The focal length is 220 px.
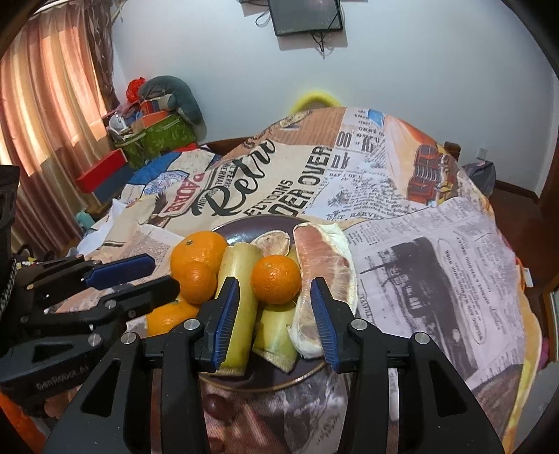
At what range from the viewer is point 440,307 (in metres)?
0.152

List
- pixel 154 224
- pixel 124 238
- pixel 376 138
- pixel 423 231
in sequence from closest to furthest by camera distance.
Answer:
pixel 423 231
pixel 154 224
pixel 124 238
pixel 376 138

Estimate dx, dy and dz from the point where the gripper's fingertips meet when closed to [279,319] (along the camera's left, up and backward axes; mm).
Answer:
(-3, -28, -21)

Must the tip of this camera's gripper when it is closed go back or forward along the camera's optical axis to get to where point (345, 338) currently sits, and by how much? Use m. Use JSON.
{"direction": "back", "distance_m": 0.057}

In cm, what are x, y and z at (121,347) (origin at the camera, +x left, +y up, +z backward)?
(5.6, -4.3, -5.6)

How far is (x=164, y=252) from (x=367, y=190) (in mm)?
312

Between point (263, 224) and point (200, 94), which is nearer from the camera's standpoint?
point (263, 224)

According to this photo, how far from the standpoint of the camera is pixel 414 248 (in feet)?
0.654

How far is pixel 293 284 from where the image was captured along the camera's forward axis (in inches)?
5.80

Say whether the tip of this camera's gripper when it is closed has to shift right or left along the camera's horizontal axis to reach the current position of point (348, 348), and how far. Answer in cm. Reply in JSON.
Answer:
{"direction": "right", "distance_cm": 2.6}

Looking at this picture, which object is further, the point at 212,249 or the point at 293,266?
the point at 212,249

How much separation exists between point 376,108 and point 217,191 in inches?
48.28

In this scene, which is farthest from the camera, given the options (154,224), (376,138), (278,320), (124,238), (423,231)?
(376,138)

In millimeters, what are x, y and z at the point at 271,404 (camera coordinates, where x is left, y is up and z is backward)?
(2, -131, -125)

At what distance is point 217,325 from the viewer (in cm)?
7.7

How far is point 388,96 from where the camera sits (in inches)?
38.73

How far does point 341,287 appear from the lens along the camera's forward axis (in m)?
0.159

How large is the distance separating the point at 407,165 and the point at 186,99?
5.010 ft

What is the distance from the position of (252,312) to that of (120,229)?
37.0 cm

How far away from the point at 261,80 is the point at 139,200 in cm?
120.9

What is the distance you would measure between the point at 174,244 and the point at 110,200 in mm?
896

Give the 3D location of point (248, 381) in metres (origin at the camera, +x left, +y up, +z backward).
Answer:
(0.020, -0.117, -0.139)

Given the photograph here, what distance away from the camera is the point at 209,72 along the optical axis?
3.859ft

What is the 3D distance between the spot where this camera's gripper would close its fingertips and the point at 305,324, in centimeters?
3.6

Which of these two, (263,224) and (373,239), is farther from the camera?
(263,224)

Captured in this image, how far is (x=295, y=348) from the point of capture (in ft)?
0.457

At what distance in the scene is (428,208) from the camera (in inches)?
10.04
